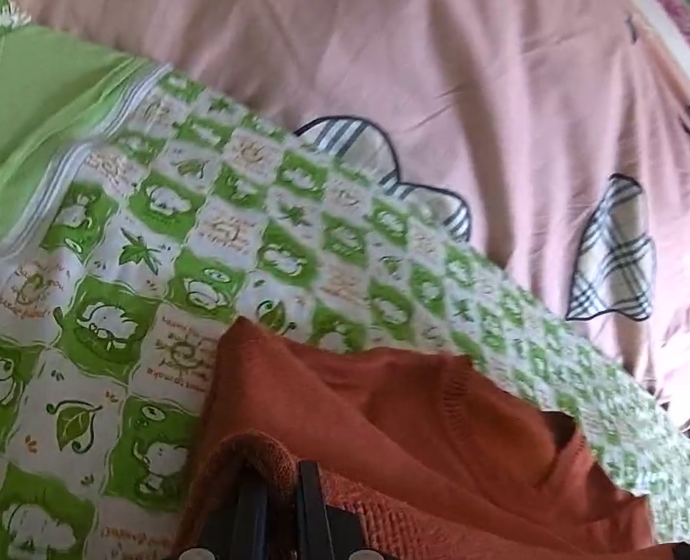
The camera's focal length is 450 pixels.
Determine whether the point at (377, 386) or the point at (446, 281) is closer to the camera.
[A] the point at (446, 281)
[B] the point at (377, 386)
B
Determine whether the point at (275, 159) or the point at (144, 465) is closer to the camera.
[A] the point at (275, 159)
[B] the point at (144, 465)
B
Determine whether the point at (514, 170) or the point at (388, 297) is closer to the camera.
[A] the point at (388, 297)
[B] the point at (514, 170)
A
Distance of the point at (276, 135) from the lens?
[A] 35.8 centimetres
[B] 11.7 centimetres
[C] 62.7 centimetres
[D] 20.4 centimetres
A
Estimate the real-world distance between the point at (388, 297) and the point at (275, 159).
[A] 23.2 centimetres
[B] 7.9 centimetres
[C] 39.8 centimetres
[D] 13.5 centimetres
D
